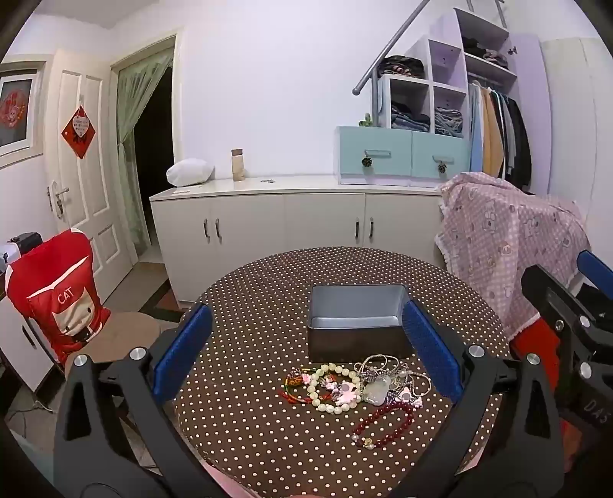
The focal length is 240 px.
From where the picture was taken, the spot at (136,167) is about 1959 millimeters away.
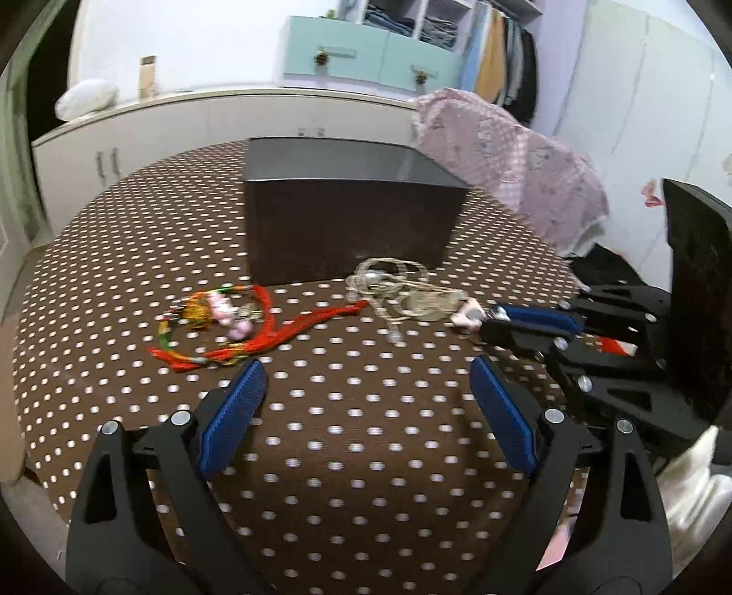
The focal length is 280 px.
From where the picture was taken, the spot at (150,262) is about 155 millimeters away.
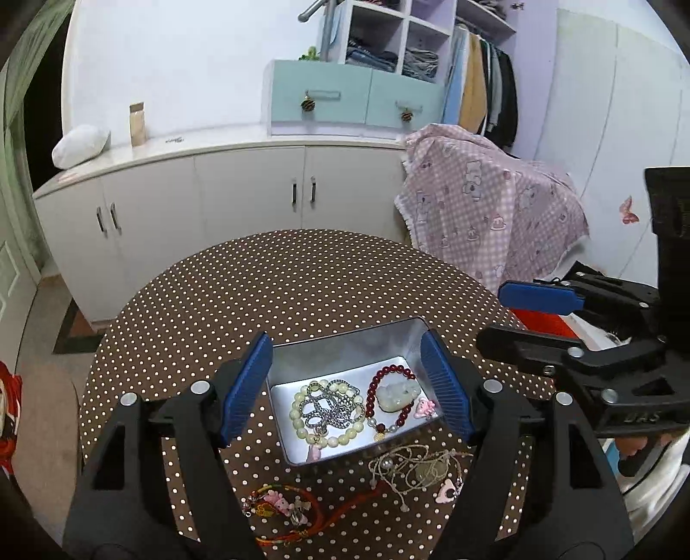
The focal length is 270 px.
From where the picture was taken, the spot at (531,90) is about 910 millimeters away.
